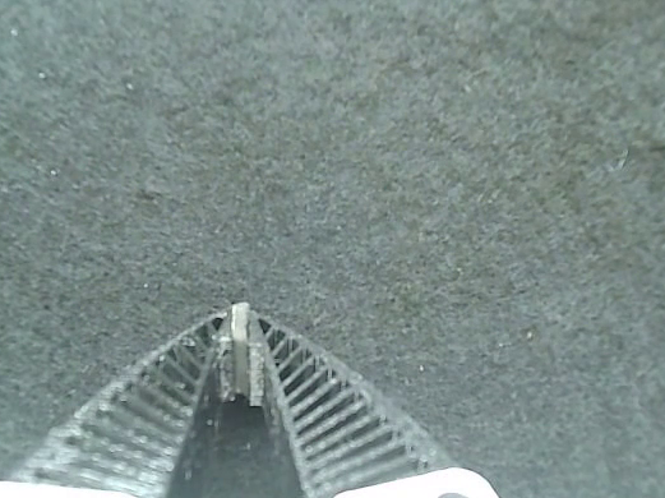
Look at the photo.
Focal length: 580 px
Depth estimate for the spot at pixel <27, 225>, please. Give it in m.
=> 0.141
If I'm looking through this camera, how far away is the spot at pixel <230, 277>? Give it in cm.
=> 14.6
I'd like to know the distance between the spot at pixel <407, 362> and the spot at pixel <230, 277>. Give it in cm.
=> 5.0
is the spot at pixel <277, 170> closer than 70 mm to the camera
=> No
